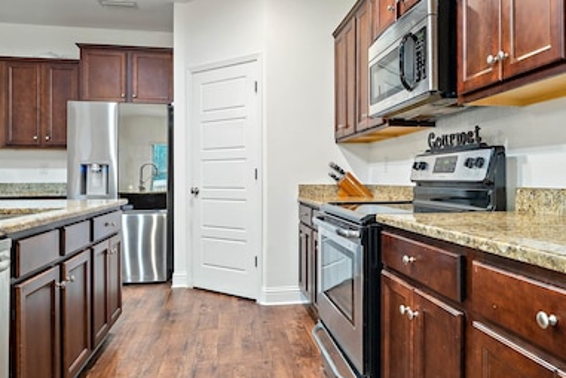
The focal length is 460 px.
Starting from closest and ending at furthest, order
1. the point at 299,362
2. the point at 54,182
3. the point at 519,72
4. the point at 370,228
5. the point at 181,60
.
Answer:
the point at 519,72, the point at 370,228, the point at 299,362, the point at 181,60, the point at 54,182

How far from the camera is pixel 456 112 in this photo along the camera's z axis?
2408 millimetres

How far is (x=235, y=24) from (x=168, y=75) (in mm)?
1190

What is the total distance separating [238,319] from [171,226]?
5.20 feet

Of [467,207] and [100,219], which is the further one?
[100,219]

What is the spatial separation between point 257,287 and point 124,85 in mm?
2633

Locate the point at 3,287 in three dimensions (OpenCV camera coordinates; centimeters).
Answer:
(-88, 31, 149)

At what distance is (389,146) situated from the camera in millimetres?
3548

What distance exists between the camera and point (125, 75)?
195 inches

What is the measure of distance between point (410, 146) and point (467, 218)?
1.58 meters

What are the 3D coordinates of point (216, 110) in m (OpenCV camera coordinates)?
(-0.61, -0.73, 4.27)

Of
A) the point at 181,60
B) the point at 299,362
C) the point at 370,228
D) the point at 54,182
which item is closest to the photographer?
the point at 370,228

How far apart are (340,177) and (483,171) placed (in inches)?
80.0

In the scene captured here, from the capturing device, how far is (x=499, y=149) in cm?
195

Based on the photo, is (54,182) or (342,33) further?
(54,182)

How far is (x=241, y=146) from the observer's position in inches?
161

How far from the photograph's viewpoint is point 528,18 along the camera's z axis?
1429 mm

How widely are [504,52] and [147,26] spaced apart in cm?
470

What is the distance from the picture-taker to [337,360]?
84.7 inches

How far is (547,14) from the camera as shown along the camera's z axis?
1.35 meters

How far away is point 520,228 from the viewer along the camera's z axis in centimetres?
130

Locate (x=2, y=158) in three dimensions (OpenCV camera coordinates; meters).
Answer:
(-3.21, -0.35, 5.41)

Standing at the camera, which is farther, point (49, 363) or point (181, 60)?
point (181, 60)
